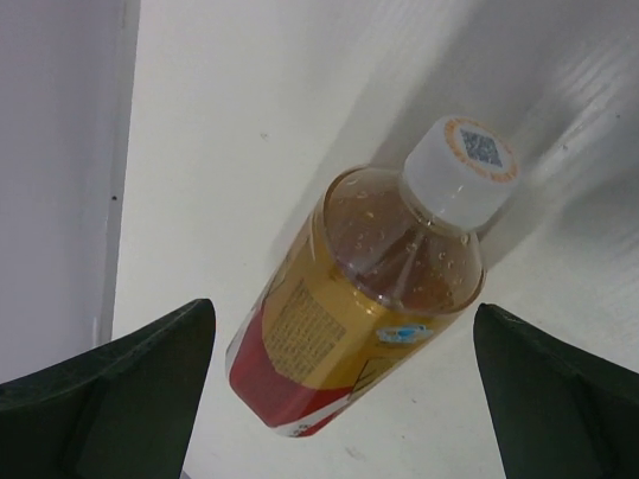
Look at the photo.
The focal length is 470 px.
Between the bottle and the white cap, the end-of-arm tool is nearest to the bottle.
